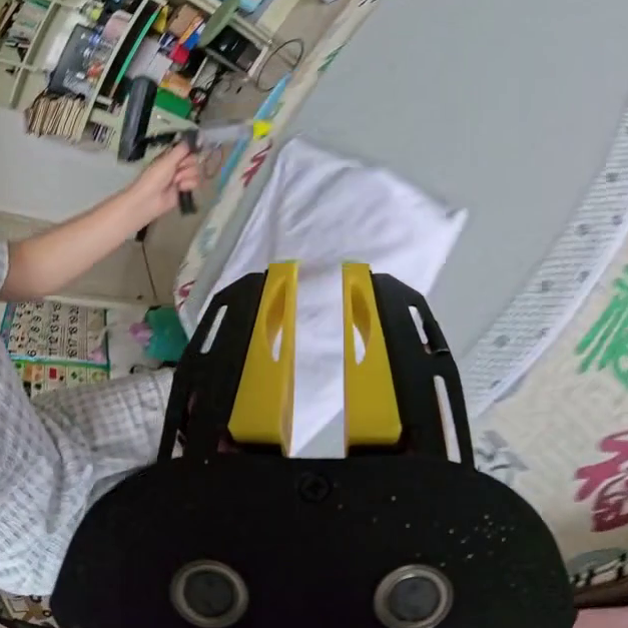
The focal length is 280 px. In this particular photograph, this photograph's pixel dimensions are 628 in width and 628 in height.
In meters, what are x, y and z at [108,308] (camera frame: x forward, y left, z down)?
(2.244, 1.922, 0.019)

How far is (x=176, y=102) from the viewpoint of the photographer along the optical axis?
6.592ft

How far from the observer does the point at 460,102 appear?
0.303 m

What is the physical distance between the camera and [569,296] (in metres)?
0.243

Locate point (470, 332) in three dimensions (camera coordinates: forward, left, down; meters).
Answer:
(0.314, -0.190, 0.027)

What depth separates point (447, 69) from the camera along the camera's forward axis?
0.308 m

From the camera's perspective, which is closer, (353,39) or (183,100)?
(353,39)

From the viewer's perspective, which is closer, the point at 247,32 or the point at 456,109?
the point at 456,109

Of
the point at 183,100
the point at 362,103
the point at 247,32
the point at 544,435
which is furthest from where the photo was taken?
the point at 183,100

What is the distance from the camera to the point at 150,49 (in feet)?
5.071

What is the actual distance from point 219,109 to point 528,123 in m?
2.902

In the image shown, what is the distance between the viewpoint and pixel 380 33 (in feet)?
1.258

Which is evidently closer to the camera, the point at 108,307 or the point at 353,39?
the point at 353,39

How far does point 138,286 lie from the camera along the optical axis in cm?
273.3

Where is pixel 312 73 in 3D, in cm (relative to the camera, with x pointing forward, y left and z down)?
(54.0, 0.6, -59.9)

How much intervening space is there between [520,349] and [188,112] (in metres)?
3.133

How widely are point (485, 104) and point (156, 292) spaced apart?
323.1 cm

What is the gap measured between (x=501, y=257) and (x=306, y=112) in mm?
493

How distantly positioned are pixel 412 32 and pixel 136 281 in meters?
3.271

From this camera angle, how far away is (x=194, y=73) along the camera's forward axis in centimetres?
202.0

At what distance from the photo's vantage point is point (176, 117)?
198.1cm

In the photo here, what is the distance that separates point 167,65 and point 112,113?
0.708m

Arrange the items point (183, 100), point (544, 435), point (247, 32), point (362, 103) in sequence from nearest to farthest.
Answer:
point (544, 435) → point (362, 103) → point (247, 32) → point (183, 100)
